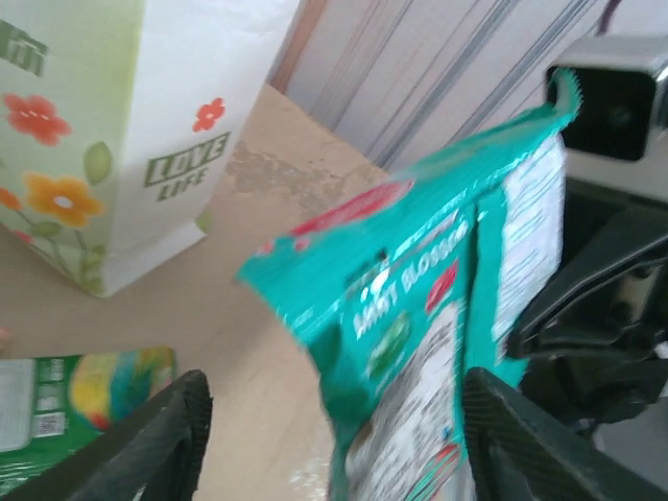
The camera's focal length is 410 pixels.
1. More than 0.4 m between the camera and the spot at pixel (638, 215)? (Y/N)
N
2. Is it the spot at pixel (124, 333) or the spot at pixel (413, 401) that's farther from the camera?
spot at pixel (124, 333)
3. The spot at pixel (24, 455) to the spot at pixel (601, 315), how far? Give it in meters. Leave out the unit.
0.288
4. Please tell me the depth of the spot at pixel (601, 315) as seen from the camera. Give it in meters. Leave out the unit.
0.173
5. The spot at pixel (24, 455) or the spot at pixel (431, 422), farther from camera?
spot at pixel (24, 455)
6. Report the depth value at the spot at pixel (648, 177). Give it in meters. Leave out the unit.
0.176
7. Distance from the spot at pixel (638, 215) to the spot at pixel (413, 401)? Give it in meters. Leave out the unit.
0.128
